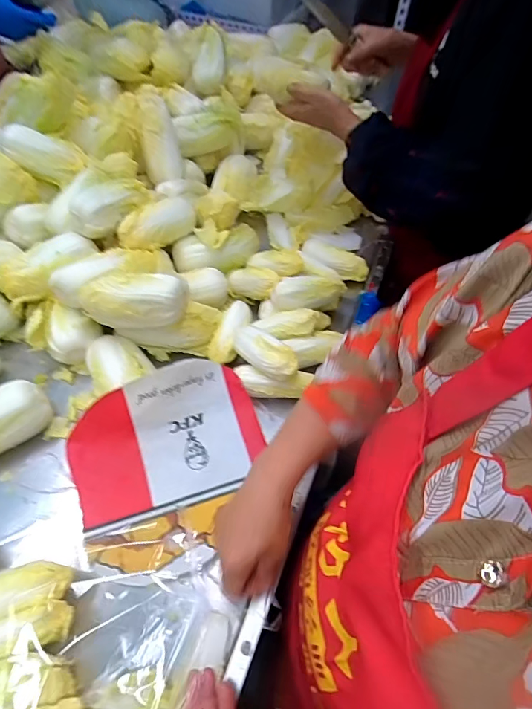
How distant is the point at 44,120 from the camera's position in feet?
2.502

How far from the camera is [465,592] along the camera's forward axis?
0.646 feet

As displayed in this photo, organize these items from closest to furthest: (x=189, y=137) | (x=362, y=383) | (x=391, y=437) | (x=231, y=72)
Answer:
(x=391, y=437) < (x=362, y=383) < (x=189, y=137) < (x=231, y=72)

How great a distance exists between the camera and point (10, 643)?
0.398 metres

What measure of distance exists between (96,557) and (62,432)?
184mm

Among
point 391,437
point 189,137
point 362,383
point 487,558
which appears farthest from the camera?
point 189,137

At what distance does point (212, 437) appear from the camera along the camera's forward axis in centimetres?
57.2

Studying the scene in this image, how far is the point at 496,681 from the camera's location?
17.6cm

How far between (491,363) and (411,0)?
1380 mm

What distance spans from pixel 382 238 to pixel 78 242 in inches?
20.15

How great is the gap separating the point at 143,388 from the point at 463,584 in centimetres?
44.1

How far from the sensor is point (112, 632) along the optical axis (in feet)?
1.432

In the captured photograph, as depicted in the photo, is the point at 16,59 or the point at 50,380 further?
the point at 16,59

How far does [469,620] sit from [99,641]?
0.406 m

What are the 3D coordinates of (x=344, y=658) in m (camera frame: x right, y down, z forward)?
(0.060, 0.232, 0.304)

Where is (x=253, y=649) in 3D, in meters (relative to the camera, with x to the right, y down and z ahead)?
(-0.013, 0.309, 0.418)

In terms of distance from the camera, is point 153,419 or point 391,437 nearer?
point 391,437

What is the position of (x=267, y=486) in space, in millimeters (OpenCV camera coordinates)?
(1, 123, 380)

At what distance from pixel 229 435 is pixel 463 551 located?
0.395 metres

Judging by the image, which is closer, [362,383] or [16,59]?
[362,383]

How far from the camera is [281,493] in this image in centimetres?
37.9

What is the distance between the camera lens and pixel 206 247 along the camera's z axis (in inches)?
28.03

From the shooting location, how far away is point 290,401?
0.609 metres
